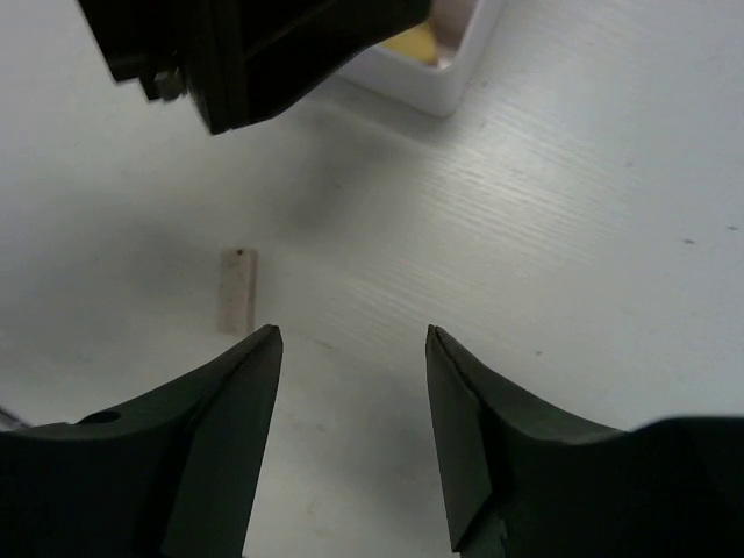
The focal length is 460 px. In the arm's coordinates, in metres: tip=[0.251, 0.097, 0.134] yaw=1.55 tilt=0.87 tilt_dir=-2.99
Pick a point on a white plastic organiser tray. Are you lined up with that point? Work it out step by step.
White plastic organiser tray: at (420, 87)
Going straight down, the gripper lands at: (402, 307)
Offset right in the picture: about 0.013 m
Offset up in the picture: about 0.111 m
Picture right, in the arm's axes = (cos(yaw), sin(yaw)) = (cos(1.55), sin(1.55)) = (0.021, 1.000)
Picture up, in the arm's axes = (-sin(yaw), cos(yaw)) = (-1.000, 0.021)
Move = offset right * picture right + offset up * picture up = 0.013 * (0.021, 1.000) + 0.111 * (-1.000, 0.021) = (-0.111, 0.015) m
Target = tip + move = (0.251, 0.097) + (-0.111, 0.015) = (0.140, 0.112) m
Length of the move = sqrt((-0.111)^2 + 0.015^2) = 0.112 m
Lined up (within 0.02 m)? 0.112 >= 0.02, so no
